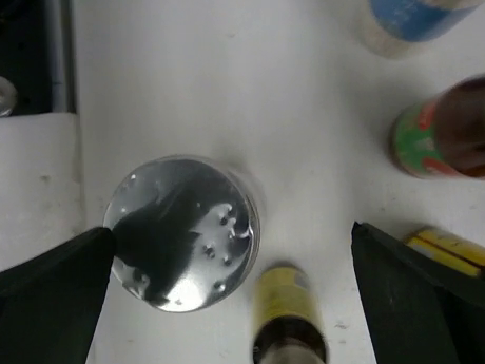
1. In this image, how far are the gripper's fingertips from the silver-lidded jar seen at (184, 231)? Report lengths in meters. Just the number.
0.017
